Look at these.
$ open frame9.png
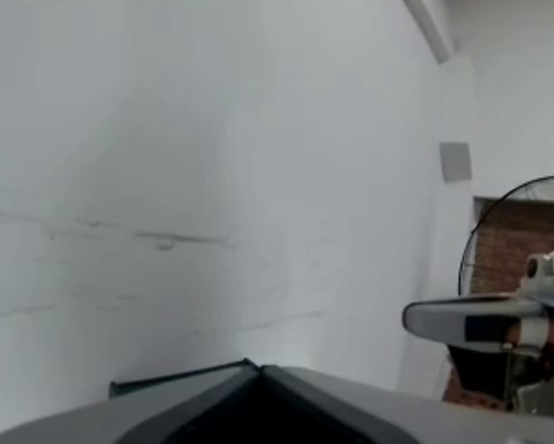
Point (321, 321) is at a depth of 63.7 cm.
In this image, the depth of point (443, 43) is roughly 117.1 cm.
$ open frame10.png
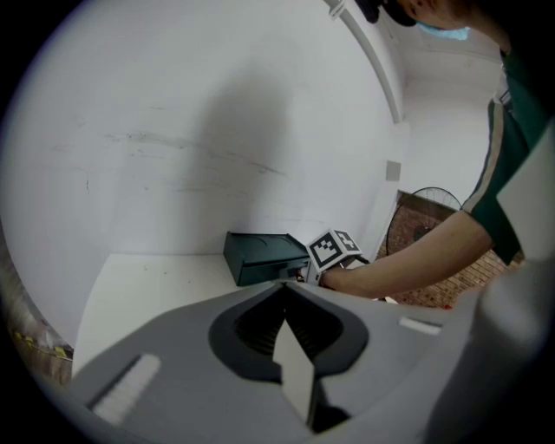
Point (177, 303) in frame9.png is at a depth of 37.4 cm.
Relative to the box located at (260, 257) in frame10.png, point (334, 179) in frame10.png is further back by 27.0 cm.
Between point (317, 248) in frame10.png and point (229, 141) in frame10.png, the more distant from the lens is point (229, 141) in frame10.png.
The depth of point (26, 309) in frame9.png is 23.3 cm.
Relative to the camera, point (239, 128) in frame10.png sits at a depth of 29.1 cm.
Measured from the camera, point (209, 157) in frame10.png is 28.0 cm away.
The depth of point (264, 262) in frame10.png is 31.0 cm.
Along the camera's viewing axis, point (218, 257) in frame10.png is 36.7 cm out.
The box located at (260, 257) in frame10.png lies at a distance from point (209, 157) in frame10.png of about 28.0 cm.
